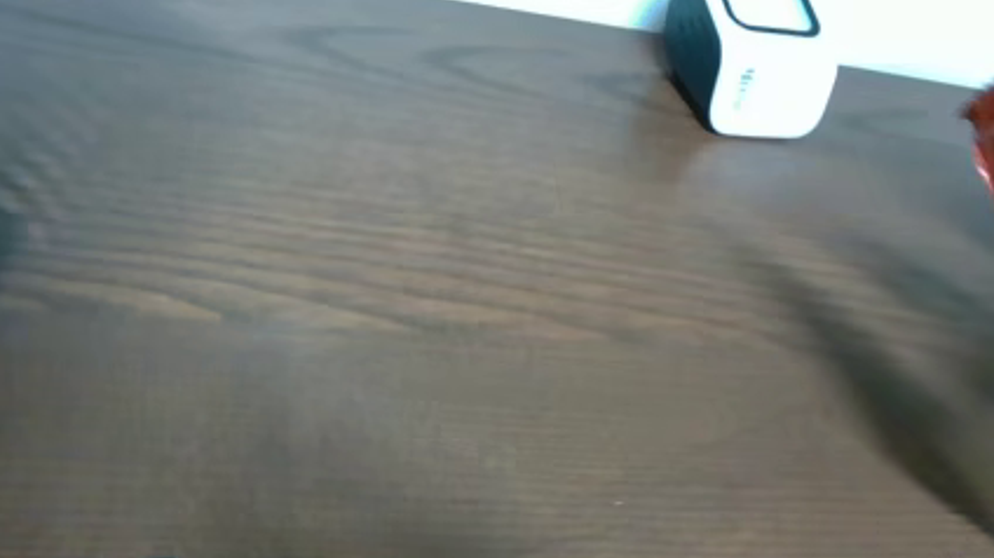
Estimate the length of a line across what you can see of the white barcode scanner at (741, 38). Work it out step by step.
Real span ≈ 11.3 cm
Opposite edges: (664, 38), (824, 38)
Span in pixels = 824 - 664 = 160 px
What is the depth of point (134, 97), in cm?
39.5
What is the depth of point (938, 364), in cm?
38.3
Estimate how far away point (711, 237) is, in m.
0.417
